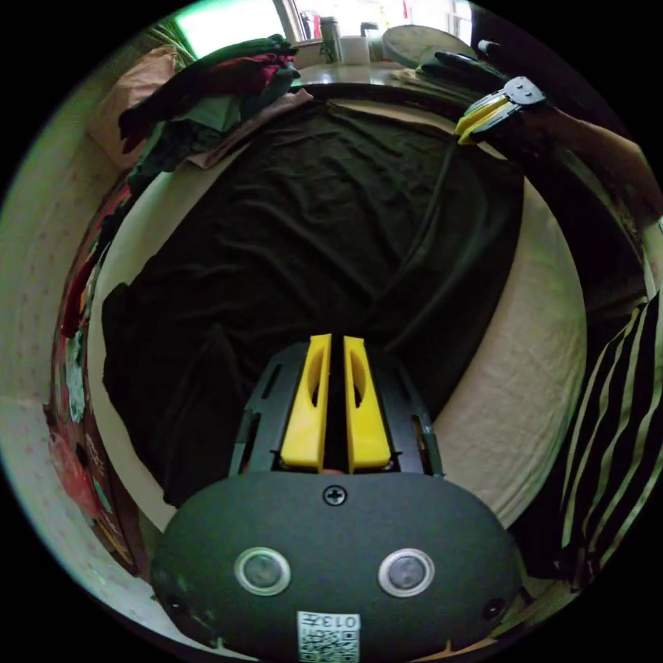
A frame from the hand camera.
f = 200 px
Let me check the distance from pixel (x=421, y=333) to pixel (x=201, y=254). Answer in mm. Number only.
303
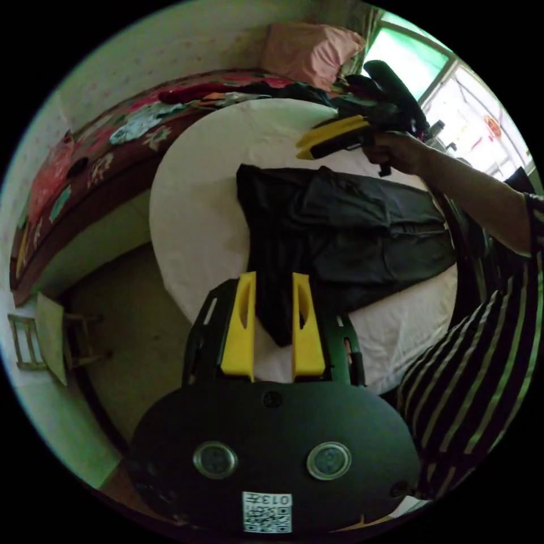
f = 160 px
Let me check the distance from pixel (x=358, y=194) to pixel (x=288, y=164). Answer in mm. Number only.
186
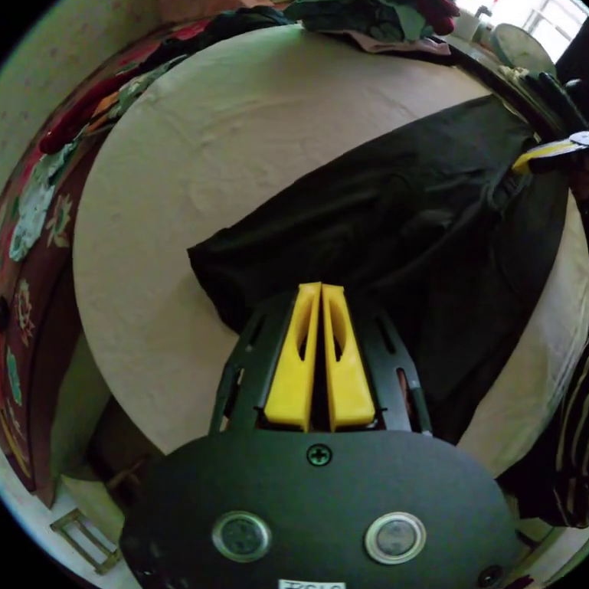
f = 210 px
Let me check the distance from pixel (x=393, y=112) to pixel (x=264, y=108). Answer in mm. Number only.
192
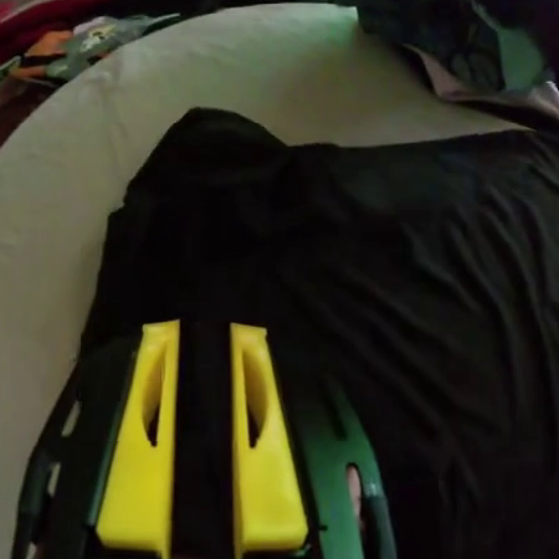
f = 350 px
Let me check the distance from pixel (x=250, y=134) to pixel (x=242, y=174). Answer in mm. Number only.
47
